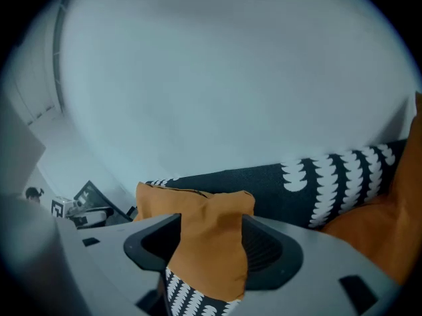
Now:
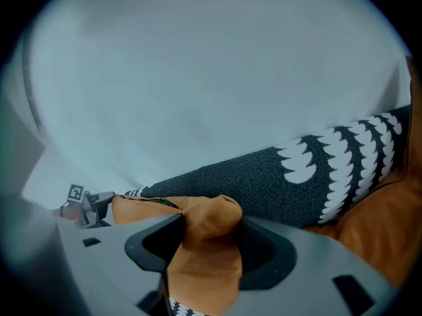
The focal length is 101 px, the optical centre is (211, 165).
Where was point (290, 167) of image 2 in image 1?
[288, 179]
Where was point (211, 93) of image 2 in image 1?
[241, 122]
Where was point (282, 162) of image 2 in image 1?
[283, 175]
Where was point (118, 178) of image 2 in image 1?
[144, 168]
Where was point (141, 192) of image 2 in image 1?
[166, 183]
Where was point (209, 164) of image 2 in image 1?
[231, 169]
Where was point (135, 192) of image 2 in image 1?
[159, 183]
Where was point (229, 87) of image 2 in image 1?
[255, 120]
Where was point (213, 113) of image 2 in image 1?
[241, 135]
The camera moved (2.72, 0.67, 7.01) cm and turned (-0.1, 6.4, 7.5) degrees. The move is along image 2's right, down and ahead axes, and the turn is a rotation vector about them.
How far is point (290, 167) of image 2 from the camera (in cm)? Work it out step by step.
Same point in image 1: (288, 179)
Lens distortion: too large to triangulate
Depth by eye ≈ 12.3 cm
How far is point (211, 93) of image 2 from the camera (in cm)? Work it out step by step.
Same point in image 1: (241, 122)
Lens distortion: too large to triangulate
Depth by eye ≈ 12.0 cm
